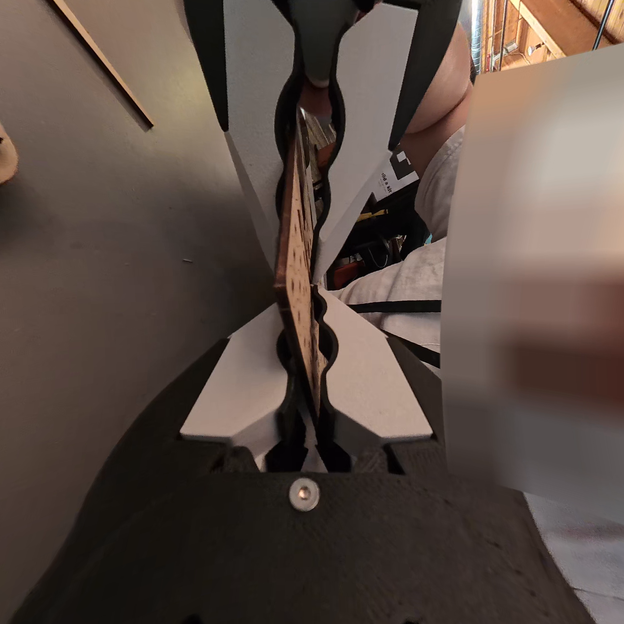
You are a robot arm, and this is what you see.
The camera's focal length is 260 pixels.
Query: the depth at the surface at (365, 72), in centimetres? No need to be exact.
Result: around 9 cm
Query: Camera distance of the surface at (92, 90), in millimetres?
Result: around 119 mm
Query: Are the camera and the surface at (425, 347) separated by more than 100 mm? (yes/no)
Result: yes
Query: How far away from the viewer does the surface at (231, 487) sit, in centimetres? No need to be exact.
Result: around 5 cm
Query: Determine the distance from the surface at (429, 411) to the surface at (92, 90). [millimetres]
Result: around 190 mm
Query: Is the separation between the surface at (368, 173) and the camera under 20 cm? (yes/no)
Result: yes
